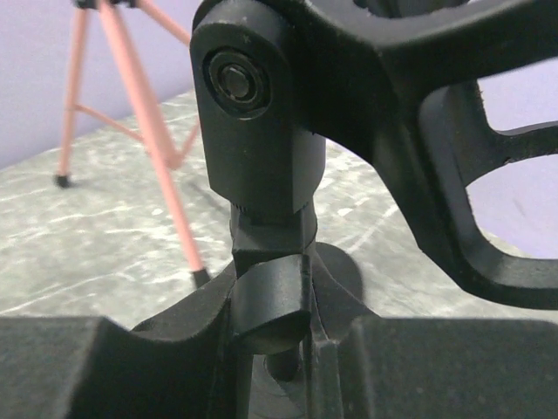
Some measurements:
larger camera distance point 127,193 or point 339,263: point 127,193
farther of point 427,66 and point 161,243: point 161,243
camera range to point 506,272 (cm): 8.6
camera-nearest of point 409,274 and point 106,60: point 409,274
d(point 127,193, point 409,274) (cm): 41.1
